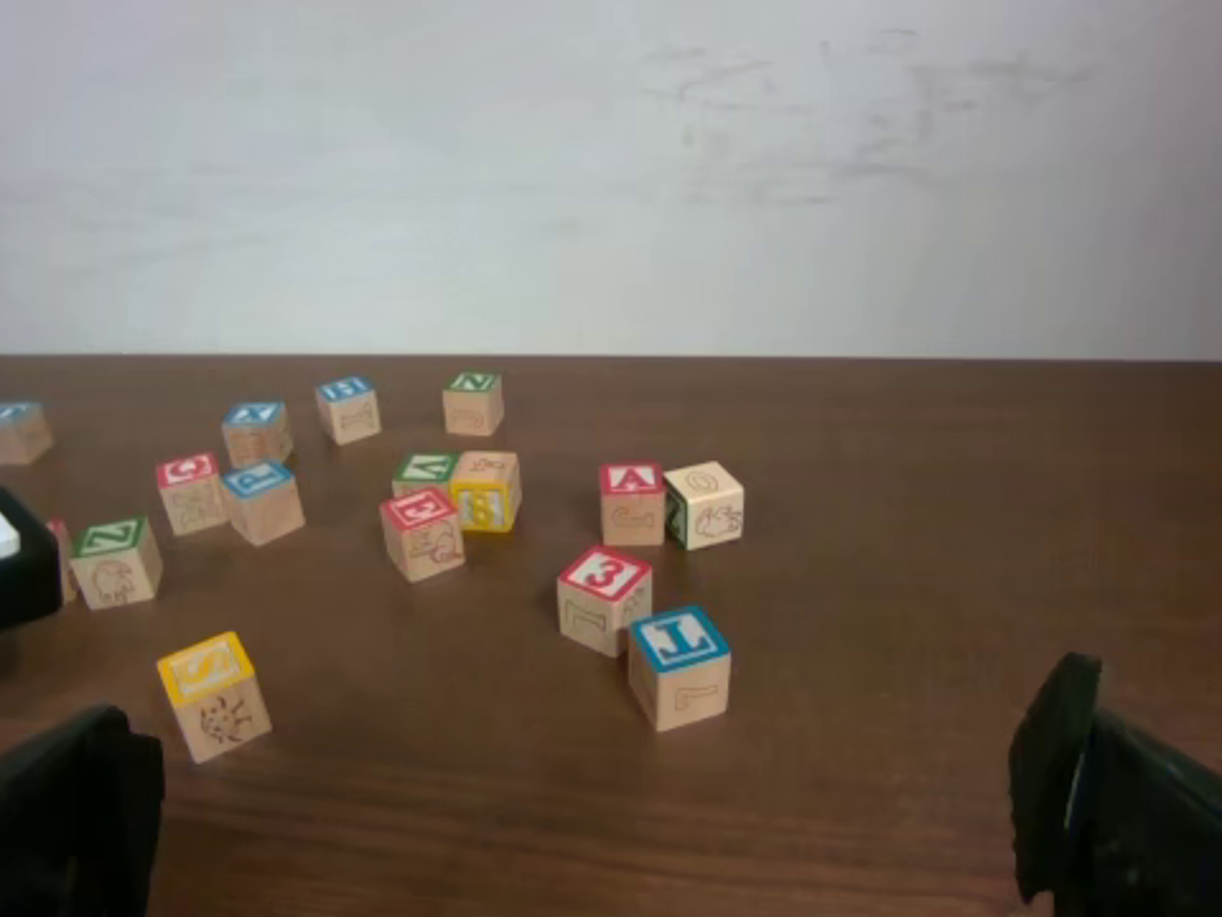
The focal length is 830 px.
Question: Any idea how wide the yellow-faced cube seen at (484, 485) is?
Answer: The breadth of the yellow-faced cube seen at (484, 485) is about 3.5 centimetres.

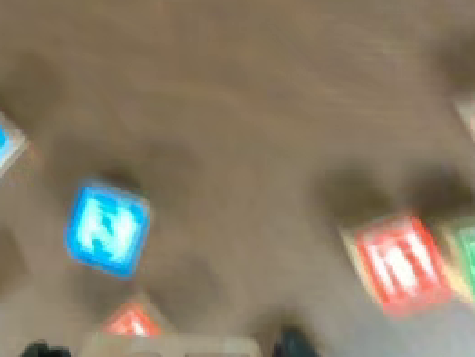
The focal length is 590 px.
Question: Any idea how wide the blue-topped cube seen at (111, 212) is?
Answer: The breadth of the blue-topped cube seen at (111, 212) is about 3.5 centimetres.

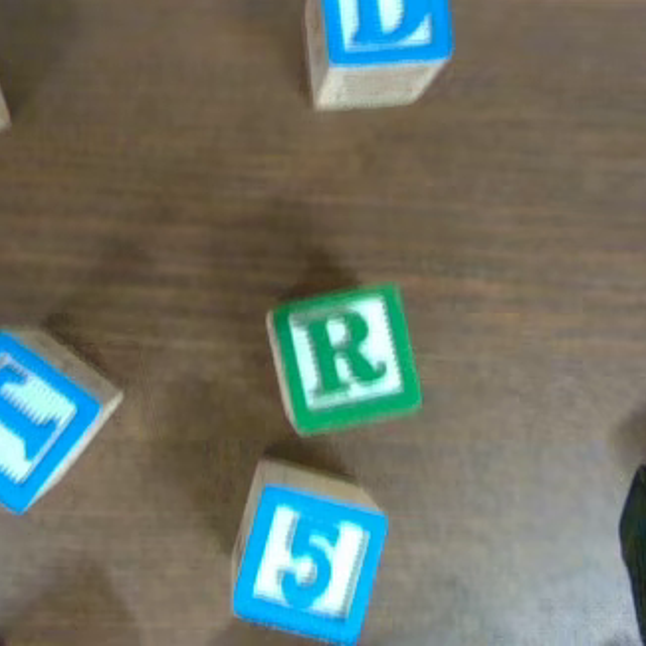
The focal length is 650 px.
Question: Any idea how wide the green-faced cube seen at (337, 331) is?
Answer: The breadth of the green-faced cube seen at (337, 331) is about 3.1 centimetres.

